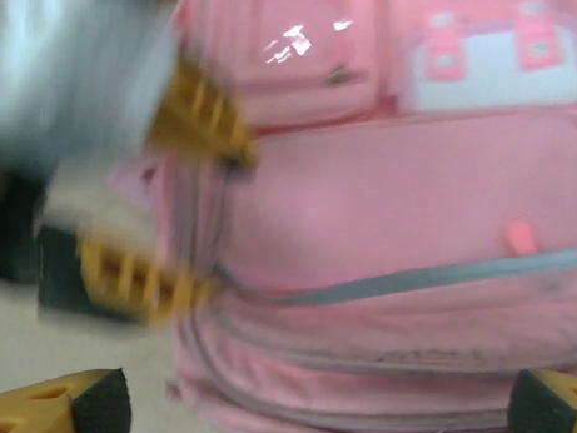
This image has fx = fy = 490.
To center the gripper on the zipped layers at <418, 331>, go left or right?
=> Right
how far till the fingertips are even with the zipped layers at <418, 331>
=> ~5.2 inches
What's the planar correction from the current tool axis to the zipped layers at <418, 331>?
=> Right 2.0 inches, down 3.6 inches
